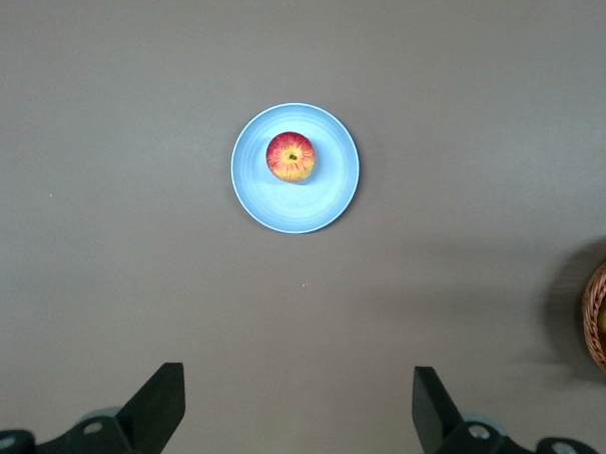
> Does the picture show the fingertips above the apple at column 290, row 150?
no
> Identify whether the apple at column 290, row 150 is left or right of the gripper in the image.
left
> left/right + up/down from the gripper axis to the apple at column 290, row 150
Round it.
4 cm to the left, 16 cm up
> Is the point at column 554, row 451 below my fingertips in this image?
yes
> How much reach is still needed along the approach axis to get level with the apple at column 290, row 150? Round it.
41 cm
